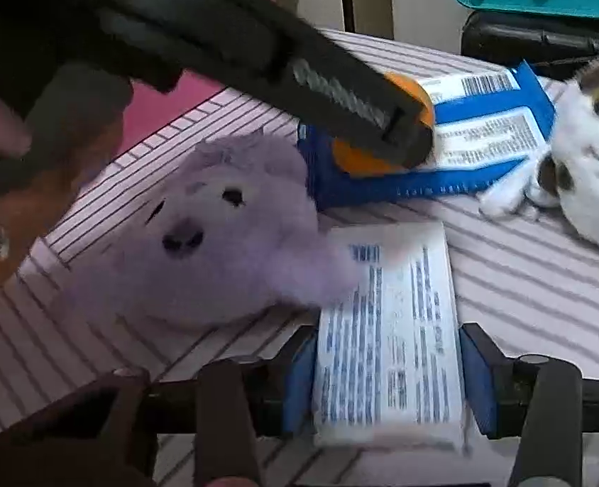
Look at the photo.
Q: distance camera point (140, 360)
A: 17.6 cm, roughly.
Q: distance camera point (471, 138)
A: 22.3 cm, roughly.
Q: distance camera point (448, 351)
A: 14.0 cm, roughly.
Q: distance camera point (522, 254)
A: 18.5 cm, roughly.
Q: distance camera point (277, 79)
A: 10.1 cm, roughly.
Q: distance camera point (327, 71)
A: 10.6 cm, roughly.
